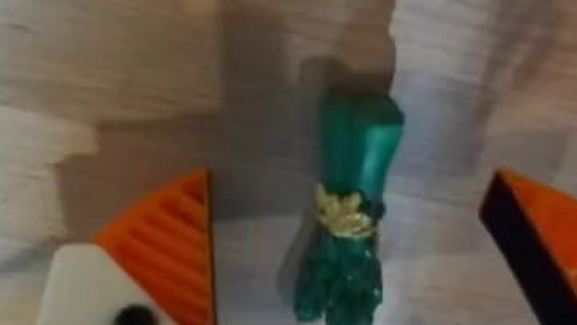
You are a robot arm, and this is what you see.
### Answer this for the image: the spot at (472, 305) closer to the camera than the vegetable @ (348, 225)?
No

